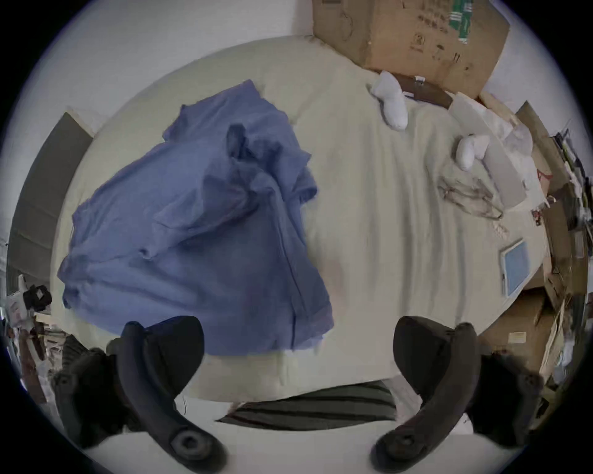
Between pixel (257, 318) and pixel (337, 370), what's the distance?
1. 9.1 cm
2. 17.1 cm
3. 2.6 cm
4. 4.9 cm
1.
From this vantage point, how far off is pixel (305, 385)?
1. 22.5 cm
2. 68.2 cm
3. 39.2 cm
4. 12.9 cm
4.
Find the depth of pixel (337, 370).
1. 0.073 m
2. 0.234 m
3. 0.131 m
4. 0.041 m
3.
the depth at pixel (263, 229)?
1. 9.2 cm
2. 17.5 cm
2.
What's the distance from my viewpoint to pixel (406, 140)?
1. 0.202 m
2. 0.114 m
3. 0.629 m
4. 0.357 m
1.
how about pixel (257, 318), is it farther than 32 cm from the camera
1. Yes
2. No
2.
